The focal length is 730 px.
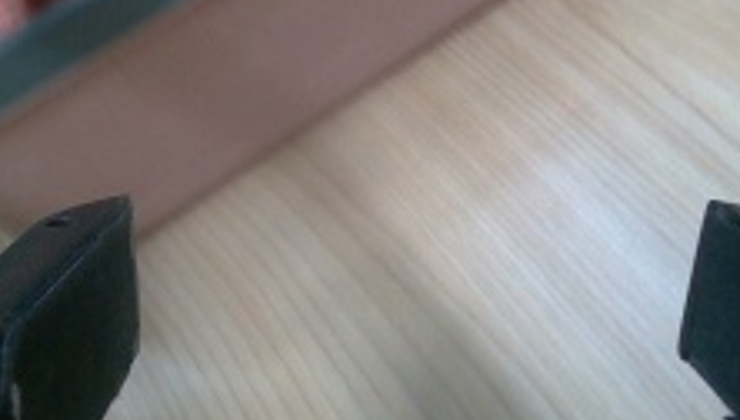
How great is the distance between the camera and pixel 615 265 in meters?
0.193

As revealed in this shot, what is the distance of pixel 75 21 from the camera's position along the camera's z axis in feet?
0.552

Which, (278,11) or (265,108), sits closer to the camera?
(278,11)

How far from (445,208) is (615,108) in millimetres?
60

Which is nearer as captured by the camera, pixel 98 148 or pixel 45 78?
pixel 45 78

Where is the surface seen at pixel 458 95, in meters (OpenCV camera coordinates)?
(0.029, -0.038, 0.238)

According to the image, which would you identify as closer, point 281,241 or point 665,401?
point 665,401

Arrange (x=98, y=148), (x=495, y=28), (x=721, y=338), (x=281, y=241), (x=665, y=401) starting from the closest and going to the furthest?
(x=721, y=338), (x=665, y=401), (x=98, y=148), (x=281, y=241), (x=495, y=28)

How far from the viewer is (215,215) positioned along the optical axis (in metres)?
0.236

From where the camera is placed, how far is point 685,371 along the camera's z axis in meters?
0.174

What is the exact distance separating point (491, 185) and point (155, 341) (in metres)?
0.111

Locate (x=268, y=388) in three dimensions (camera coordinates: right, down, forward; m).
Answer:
(-0.028, 0.049, 0.198)

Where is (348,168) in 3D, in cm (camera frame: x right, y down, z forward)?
(-0.7, -1.3, 23.3)

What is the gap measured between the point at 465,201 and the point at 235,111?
7.5 centimetres

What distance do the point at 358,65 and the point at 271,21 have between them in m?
0.041

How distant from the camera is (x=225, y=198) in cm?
23.9

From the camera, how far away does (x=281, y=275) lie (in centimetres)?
21.7

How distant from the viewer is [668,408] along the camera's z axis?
17.1 centimetres

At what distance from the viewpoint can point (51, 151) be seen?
0.631 feet

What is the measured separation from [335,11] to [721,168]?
0.117 m

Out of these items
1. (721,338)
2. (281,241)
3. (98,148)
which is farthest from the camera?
(281,241)

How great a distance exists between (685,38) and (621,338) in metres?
0.103

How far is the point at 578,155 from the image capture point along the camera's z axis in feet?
0.706
